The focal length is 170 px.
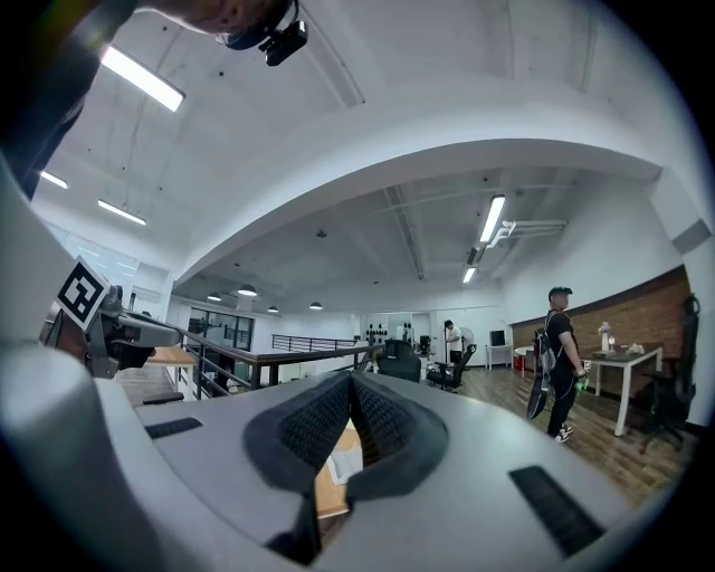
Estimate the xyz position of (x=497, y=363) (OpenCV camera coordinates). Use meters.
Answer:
(4.548, 2.339, 4.164)

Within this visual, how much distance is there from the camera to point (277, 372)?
43.35 inches

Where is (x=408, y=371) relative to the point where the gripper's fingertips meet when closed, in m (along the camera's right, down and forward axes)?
(0.511, 0.709, 1.346)

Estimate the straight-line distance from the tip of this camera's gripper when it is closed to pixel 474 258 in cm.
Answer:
412.4

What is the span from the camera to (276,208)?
4.076 ft

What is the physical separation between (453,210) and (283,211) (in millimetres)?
3001

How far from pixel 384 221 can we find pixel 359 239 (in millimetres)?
824

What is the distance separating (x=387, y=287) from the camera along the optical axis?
18.571ft

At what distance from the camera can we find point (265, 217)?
1.34m

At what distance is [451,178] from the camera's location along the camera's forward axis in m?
2.11

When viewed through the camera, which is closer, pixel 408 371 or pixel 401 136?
pixel 401 136

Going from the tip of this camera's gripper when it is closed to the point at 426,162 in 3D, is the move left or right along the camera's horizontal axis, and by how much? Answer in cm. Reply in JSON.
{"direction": "right", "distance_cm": 43.3}

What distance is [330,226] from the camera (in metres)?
3.44

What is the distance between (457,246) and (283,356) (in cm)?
445.7

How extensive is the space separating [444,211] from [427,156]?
2.54 metres

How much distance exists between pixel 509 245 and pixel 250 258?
21.326 ft

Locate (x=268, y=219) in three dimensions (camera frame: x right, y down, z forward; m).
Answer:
(-0.772, -0.636, 1.366)

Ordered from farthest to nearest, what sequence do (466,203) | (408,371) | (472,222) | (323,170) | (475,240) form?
(475,240) → (472,222) → (466,203) → (408,371) → (323,170)

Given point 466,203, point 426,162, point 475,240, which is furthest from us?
point 475,240

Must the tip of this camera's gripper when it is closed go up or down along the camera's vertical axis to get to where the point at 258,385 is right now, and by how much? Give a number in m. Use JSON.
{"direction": "down", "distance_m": 0.586}

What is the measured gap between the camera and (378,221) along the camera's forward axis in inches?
130.26

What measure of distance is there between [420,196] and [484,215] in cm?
140.6

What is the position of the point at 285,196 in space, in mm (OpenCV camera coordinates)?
(-577, -788, 1254)

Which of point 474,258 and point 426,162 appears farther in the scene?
point 474,258

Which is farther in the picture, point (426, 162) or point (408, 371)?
point (408, 371)

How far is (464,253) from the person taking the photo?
4058 millimetres

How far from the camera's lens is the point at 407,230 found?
3.48 metres
